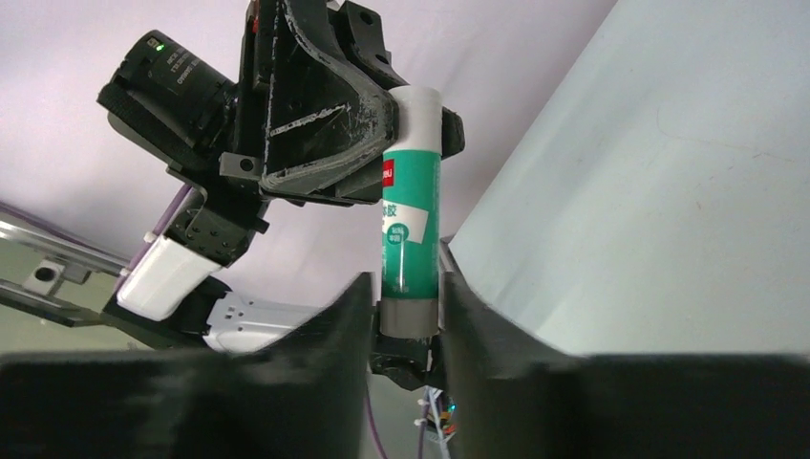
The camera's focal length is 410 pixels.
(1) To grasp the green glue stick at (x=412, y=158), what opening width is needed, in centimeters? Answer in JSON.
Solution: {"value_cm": 1.7}
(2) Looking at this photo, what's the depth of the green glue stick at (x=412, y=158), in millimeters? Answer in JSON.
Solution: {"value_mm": 129}
